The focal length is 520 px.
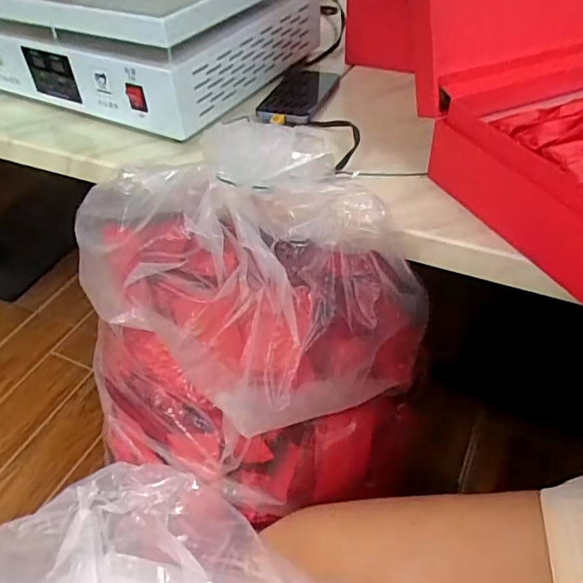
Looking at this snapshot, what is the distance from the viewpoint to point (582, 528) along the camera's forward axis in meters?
0.41

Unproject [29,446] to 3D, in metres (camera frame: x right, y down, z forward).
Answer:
(-0.573, 0.338, 1.116)

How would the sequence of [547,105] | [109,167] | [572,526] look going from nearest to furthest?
[572,526] → [547,105] → [109,167]

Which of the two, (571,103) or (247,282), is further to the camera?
(571,103)

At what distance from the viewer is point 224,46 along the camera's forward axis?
58.1 centimetres

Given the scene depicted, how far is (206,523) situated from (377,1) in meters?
0.66

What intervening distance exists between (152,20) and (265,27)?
178 millimetres

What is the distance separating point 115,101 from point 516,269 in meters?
0.47

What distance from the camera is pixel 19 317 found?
148.0 cm

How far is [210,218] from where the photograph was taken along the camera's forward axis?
413 mm

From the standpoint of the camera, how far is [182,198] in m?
0.43

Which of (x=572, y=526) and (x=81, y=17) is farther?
(x=81, y=17)

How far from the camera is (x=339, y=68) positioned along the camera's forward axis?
807 mm

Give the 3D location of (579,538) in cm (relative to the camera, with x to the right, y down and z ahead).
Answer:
(21.6, 18.5, 39.9)

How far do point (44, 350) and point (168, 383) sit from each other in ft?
3.55

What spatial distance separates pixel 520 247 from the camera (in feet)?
1.42

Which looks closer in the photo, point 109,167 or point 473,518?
point 473,518

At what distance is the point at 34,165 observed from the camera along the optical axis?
0.64 m

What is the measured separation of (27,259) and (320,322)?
141.9 cm

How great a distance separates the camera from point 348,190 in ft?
1.37

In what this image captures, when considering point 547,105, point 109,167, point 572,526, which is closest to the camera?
point 572,526

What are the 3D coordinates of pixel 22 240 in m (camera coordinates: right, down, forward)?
(-0.781, -0.149, 1.484)

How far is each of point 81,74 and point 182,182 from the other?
11.65 inches
